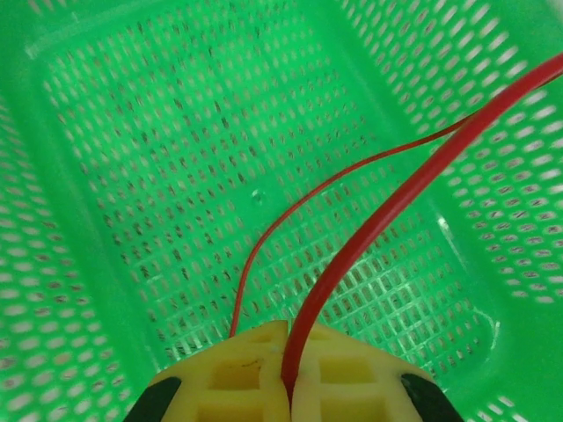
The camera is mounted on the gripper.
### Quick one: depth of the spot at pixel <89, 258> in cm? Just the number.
19

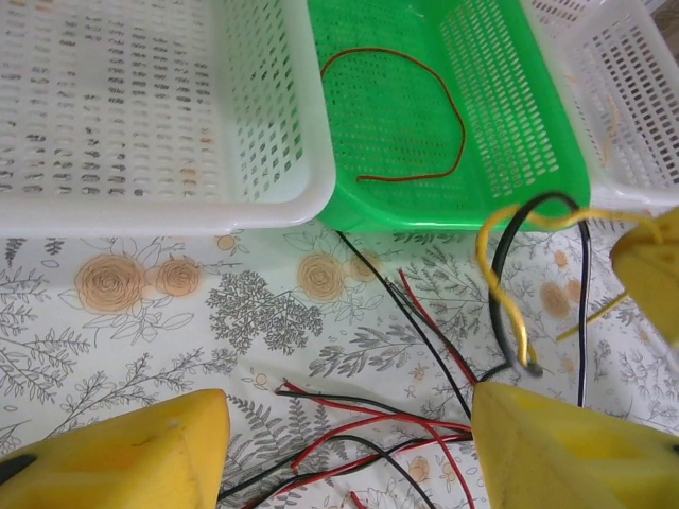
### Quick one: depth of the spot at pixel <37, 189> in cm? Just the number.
27

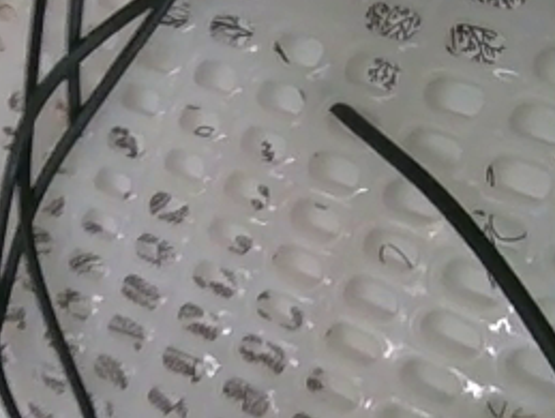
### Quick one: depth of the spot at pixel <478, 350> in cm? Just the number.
15

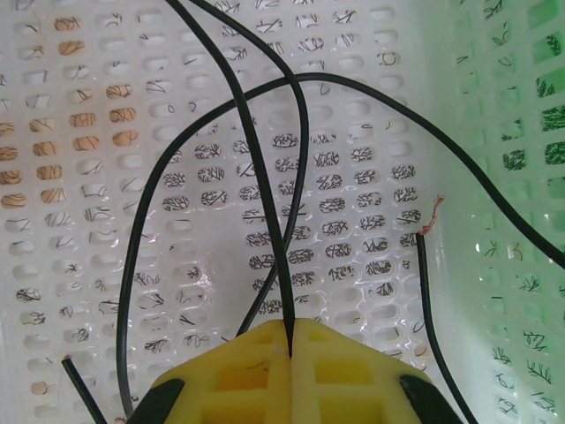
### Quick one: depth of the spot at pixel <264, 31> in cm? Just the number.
14

